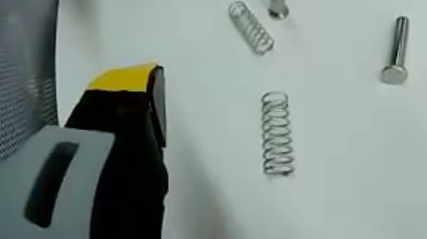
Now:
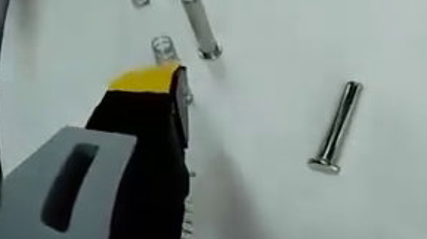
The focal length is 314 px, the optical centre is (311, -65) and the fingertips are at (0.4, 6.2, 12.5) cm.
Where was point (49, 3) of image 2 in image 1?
out of view
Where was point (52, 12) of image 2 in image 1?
[111, 6]
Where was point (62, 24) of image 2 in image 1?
[128, 9]
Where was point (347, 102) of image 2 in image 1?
[401, 30]
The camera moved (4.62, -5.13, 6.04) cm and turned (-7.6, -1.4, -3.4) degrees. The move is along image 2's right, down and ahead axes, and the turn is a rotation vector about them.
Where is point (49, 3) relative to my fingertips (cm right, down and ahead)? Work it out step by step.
In image 1: out of view, so can't triangulate
Depth by eye ≈ 21.2 cm
Right of the camera ≈ -24.6 cm
Down from the camera ≈ 6.4 cm
Offset = (right, down, depth) - fingertips = (-24.6, 6.4, 21.2) - (0.4, 6.2, 12.5) = (-25.0, 0.2, 8.7) cm
Between the fingers? no
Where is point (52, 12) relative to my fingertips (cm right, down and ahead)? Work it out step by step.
In image 1: (111, 6)
Lens distortion: too large to triangulate
Depth by eye ≈ 20.4 cm
Right of the camera ≈ -23.4 cm
Down from the camera ≈ 7.0 cm
Offset = (right, down, depth) - fingertips = (-23.4, 7.0, 20.4) - (0.4, 6.2, 12.5) = (-23.8, 0.8, 7.9) cm
Between the fingers? no
